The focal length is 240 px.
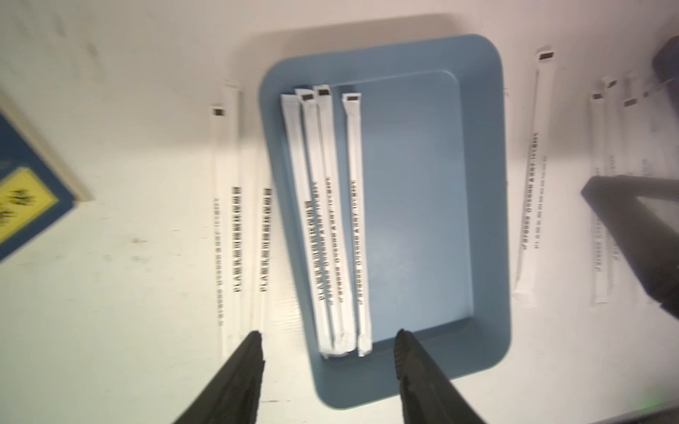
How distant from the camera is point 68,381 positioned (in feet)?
0.703

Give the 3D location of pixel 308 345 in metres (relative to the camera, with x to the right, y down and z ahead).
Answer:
(-0.025, 0.117, 0.217)

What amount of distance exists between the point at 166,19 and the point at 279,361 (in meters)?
0.297

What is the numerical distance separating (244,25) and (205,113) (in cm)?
7.3

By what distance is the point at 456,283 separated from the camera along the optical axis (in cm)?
24.7

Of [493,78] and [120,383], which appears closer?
[493,78]

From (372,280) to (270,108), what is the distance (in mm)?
173

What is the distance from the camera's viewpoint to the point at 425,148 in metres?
0.223

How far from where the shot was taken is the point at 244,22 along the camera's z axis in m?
0.191

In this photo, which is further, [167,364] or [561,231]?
[561,231]

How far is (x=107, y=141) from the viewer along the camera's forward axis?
0.626 feet

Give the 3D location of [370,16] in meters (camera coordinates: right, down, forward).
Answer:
(0.029, -0.154, 0.202)

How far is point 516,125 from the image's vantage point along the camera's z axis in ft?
0.764

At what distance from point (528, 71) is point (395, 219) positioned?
0.605 ft

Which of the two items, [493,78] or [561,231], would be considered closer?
[493,78]

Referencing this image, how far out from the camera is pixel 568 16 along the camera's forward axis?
0.224 meters

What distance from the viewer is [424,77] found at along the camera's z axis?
21.3cm

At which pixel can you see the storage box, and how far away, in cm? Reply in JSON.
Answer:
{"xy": [415, 205], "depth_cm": 22.9}
